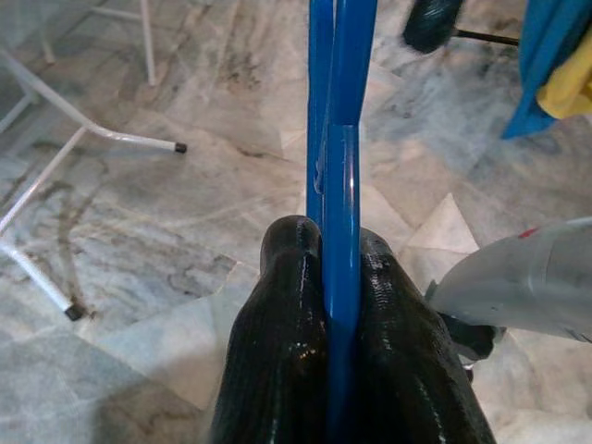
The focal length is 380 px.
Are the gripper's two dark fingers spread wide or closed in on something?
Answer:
Closed in on something
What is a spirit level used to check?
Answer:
It is used to check whether a surface is perfectly horizontal or vertical.
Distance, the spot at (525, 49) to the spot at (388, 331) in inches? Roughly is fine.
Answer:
40 inches.
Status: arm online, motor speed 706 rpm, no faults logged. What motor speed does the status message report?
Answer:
The reported motor speed is 706 rpm.
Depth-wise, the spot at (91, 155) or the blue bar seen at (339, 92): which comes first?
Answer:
The blue bar seen at (339, 92).
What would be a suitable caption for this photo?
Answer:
A long, shiny blue object seen from above a marble-patterned floor.
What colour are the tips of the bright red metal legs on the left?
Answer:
The legs are white, with black tips
